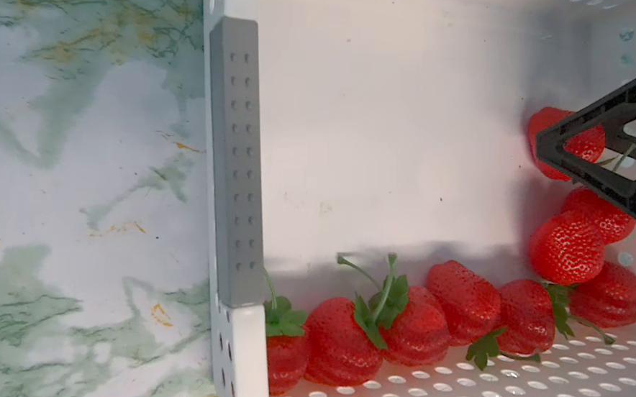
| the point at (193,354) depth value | 21.6 centimeters |
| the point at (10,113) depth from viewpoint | 18.0 centimeters |
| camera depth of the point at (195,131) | 21.9 centimeters |
